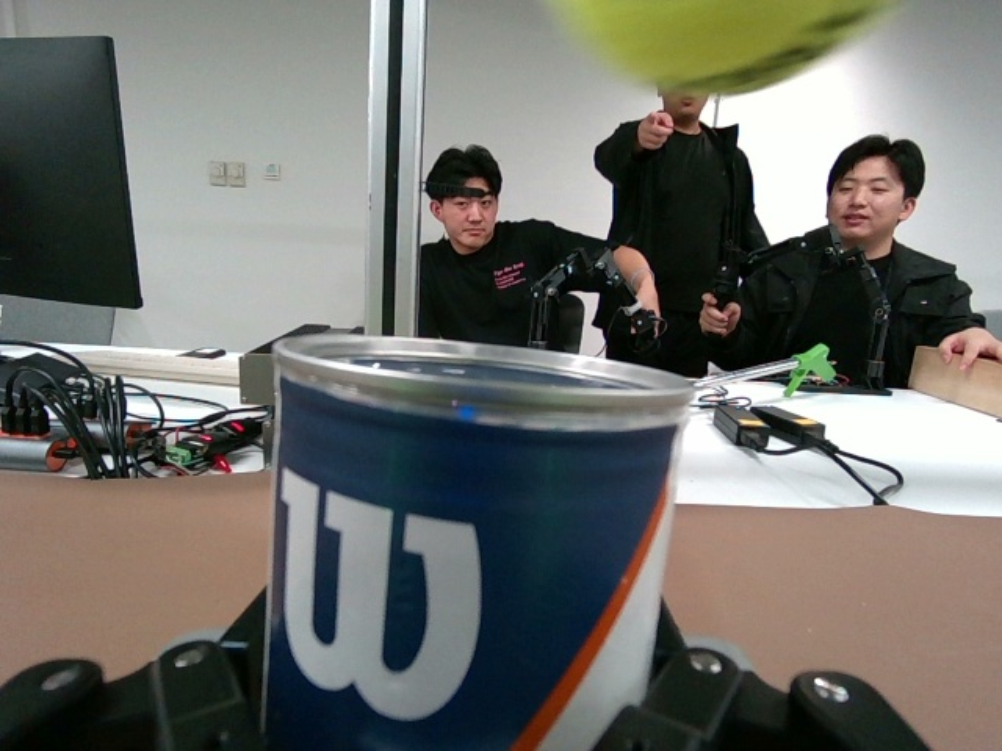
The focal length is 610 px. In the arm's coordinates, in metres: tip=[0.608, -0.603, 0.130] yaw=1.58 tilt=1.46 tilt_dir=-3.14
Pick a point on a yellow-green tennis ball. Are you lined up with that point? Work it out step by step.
Yellow-green tennis ball: pixel (686, 46)
Spot straight below the gripper: (467, 611)
Gap right in the picture ≈ 0.066 m
Gap up in the picture ≈ 0.092 m
Picture right, in the arm's axes = (cos(yaw), sin(yaw)) = (cos(1.58), sin(1.58)) = (-0.009, 1.000)
Picture up, in the arm's axes = (-sin(yaw), cos(yaw)) = (-1.000, -0.009)
Move = gap right × picture right + gap up × picture up = 0.066 × (-0.009, 1.000) + 0.092 × (-1.000, -0.009) = (-0.093, 0.065) m
Target = tip + move = (0.608, -0.603) + (-0.093, 0.065) = (0.515, -0.538) m
Distance to move = √((-0.093)² + 0.065²) = 0.113 m
Lined up (within 0.02 m)? 0.113 ≥ 0.02, so no
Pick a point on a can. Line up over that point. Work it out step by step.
Can: pixel (475, 492)
Spot straight below the gripper: (467, 611)
Gap right in the picture ≈ 0.002 m
Gap up in the picture ≈ -0.074 m (measured parallel to the ground, though from here the point appears above the landing spot)
Picture right, in the arm's axes = (cos(yaw), sin(yaw)) = (cos(1.58), sin(1.58)) = (-0.009, 1.000)
Picture up, in the arm's axes = (-sin(yaw), cos(yaw)) = (-1.000, -0.009)
Move = gap right × picture right + gap up × picture up = 0.002 × (-0.009, 1.000) + (-0.074) × (-1.000, -0.009) = (0.074, 0.003) m
Target = tip + move = (0.608, -0.603) + (0.074, 0.003) = (0.682, -0.600) m
Distance to move = √(0.074² + 0.003²) = 0.074 m
Lined up to begin with (within 0.02 m)? 0.074 ≥ 0.02, so no
